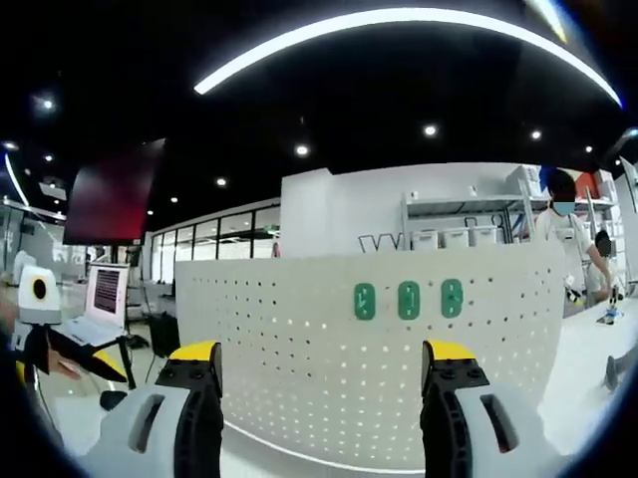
Where along the depth axis is the white pegboard located at [399, 349], counting from the camera (centimetres)? Reply in plain English.
It's about 21.6 cm away.
the depth at the spot at pixel [388, 284] (centimetres)? Reply in plain English.
Approximately 23.2 cm.
Work out how far the spot at pixel [347, 222] is from the camera's viewpoint. Report lengths in centimetres. Reply in plain English.
Roughly 275.4 cm.
Find the depth of the spot at pixel [202, 228]. Report lengths in centimetres. Reply in plain English.
Approximately 462.0 cm.
Depth to the spot at pixel [268, 217], please. Report lengths in centimetres. Reply in plain English.
386.5 cm, roughly.
I'd like the distance from the camera to the spot at pixel [231, 265]. Report lengths in centimetres. Reply in plain English.
32.7 cm or so.
The spot at pixel [464, 371] — depth (centimetres)? Reply in plain English.
Roughly 6.1 cm.
